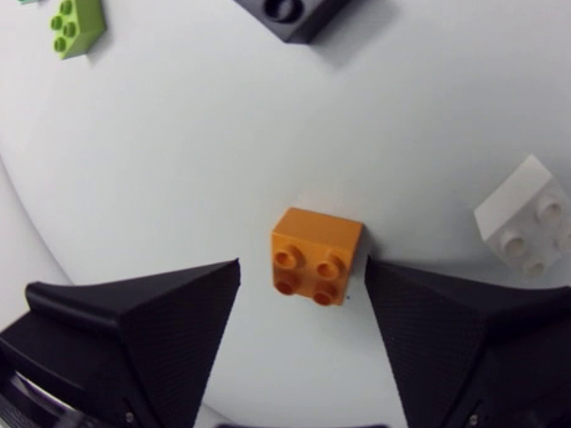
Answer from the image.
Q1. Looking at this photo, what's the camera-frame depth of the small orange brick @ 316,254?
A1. The small orange brick @ 316,254 sits 99 millimetres from the camera.

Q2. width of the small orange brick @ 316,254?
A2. The real-world width of the small orange brick @ 316,254 is close to 31 millimetres.

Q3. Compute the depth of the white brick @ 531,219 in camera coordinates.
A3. The white brick @ 531,219 appears at a camera distance of 64 millimetres.

